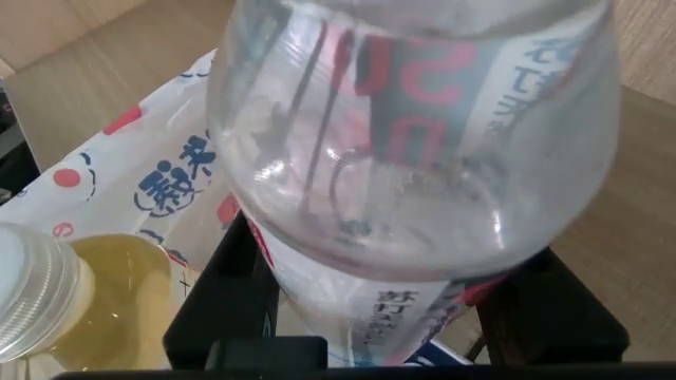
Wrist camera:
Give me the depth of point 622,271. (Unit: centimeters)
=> 23.8 cm
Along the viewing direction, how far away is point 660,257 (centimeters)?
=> 24.1 cm
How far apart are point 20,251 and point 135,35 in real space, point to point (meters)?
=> 0.556 m
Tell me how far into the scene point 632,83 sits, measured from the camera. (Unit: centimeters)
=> 28.8 cm
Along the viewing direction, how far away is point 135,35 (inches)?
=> 21.2 in
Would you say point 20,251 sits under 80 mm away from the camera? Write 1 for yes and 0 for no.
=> 0
